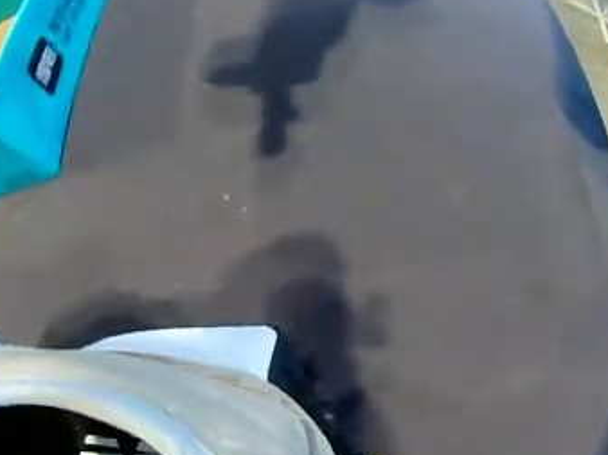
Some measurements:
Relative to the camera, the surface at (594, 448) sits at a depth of 27.8 cm.
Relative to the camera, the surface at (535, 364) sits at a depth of 30.4 cm.
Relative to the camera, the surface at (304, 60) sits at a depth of 38.0 cm.
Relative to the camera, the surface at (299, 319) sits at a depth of 31.7 cm.
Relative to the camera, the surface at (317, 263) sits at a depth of 32.8 cm.
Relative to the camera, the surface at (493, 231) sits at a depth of 33.5 cm.
